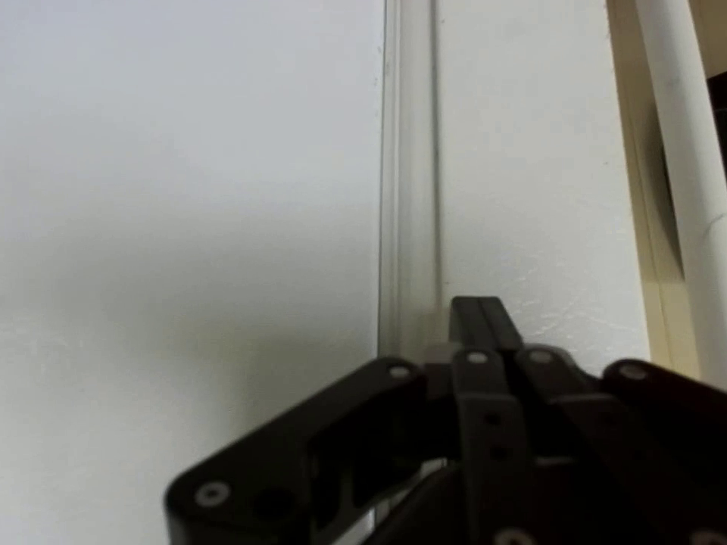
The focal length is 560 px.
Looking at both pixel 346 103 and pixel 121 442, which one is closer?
pixel 121 442

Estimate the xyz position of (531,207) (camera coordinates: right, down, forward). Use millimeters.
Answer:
(60, -23, 197)

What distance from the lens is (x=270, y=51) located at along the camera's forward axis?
23.4 centimetres

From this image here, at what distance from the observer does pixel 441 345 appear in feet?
0.583

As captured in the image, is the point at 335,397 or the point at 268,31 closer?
the point at 335,397

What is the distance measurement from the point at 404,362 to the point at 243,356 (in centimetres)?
8.8

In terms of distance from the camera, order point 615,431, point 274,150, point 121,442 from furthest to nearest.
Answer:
point 274,150
point 121,442
point 615,431

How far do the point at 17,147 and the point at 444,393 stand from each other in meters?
0.209

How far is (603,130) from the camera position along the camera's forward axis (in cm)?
20.5

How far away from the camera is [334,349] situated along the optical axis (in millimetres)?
193

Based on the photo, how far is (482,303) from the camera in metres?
0.162

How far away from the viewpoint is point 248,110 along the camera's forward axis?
0.745ft

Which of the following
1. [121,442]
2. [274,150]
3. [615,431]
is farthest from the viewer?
[274,150]

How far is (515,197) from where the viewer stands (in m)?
0.199

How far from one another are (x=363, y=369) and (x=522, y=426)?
39mm

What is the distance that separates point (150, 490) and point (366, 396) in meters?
0.112

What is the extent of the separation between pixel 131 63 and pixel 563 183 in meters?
0.185

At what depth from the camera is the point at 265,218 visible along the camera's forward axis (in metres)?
0.212

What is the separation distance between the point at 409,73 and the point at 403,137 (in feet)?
0.093

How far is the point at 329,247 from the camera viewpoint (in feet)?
0.673

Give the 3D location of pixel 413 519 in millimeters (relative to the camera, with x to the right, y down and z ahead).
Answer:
(7, 37, 83)

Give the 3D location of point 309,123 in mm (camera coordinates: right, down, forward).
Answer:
(-22, -60, 223)

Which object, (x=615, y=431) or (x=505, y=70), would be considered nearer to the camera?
(x=615, y=431)
